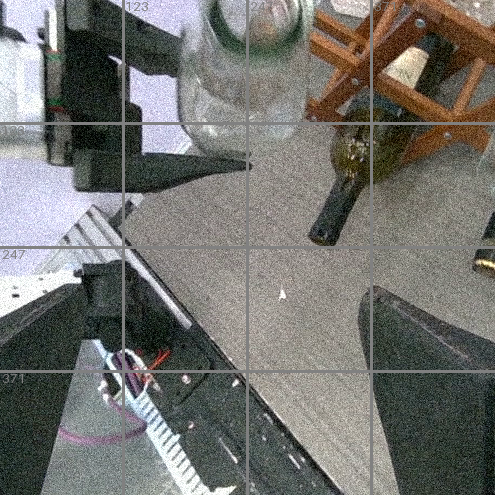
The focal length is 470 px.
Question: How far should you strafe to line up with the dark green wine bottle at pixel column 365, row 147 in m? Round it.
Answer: right by 0.14 m

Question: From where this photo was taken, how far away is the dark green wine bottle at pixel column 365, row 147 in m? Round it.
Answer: ~0.48 m

